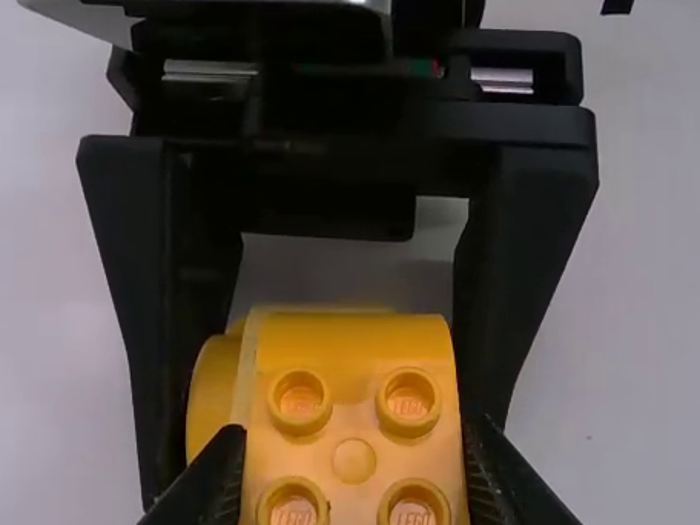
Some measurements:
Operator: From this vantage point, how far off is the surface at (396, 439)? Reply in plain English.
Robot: 88 mm or so.
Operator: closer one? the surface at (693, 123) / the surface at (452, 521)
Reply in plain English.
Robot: The surface at (452, 521) is closer to the camera.
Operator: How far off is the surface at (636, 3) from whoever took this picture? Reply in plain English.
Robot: The surface at (636, 3) sits about 270 mm away.
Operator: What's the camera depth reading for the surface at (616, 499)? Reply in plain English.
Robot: Looks like 143 mm.
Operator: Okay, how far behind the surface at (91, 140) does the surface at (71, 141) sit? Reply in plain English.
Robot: That's about 102 mm.
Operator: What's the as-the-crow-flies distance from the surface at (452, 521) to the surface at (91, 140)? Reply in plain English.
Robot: Around 97 mm, point to point.
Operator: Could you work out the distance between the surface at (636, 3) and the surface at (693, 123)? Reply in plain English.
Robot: approx 83 mm
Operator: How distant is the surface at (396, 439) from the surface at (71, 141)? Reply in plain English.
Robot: I'd say 188 mm.
